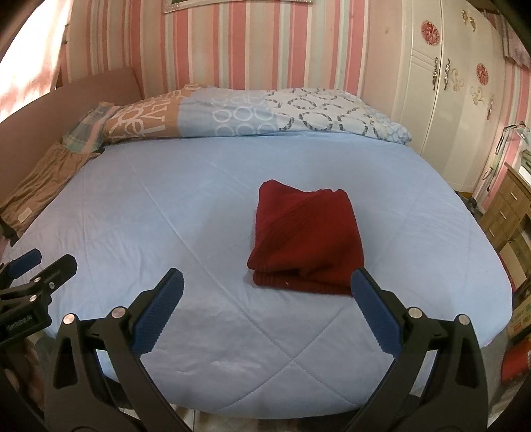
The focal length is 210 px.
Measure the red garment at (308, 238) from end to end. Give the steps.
Actual size ≈ 20.5 cm
Edges: (254, 231), (362, 246)
Size in the image = √((362 - 254)² + (246 - 231)²) = 109 px
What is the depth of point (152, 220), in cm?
47.5
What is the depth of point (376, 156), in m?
0.788
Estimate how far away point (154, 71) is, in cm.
142.1
